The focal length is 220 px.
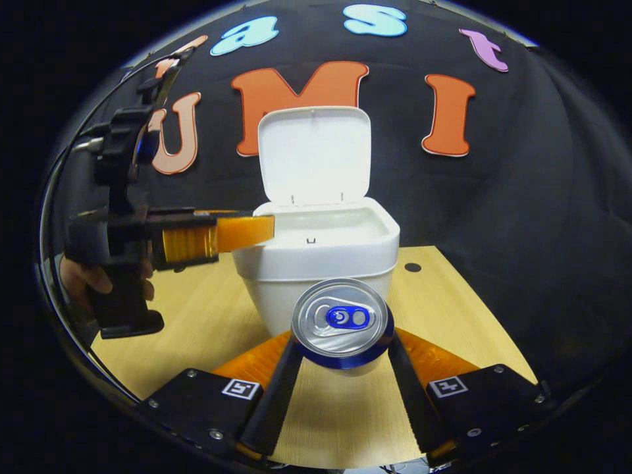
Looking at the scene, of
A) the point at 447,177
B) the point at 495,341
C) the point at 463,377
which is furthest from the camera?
the point at 447,177

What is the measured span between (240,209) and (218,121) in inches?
12.51

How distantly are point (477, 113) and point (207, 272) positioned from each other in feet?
3.349

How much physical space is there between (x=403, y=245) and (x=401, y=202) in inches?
7.32

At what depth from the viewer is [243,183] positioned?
0.574 m

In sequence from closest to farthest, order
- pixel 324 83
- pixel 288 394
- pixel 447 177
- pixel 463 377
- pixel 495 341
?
pixel 463 377 < pixel 288 394 < pixel 495 341 < pixel 324 83 < pixel 447 177

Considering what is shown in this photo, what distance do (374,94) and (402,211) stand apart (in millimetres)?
394

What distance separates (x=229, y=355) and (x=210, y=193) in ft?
1.733

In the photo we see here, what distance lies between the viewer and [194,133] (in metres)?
0.477

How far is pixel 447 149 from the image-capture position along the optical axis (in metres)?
0.443

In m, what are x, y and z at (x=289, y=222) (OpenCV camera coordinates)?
(-0.050, -0.031, 0.387)

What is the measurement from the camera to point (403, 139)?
1.492ft

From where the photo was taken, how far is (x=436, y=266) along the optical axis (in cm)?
58.4

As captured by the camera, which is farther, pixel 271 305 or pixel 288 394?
pixel 271 305

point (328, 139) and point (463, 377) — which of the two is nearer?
point (463, 377)

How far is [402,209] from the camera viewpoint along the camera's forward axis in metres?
0.588

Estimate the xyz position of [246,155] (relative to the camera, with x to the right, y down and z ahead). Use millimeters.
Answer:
(-196, -251, 518)

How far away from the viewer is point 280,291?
243 mm

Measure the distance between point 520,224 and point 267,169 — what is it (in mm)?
758

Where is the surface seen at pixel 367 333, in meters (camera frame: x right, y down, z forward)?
(0.028, 0.062, 0.105)

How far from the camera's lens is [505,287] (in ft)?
1.713

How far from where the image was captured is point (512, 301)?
1.631ft

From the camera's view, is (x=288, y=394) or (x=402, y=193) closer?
(x=288, y=394)
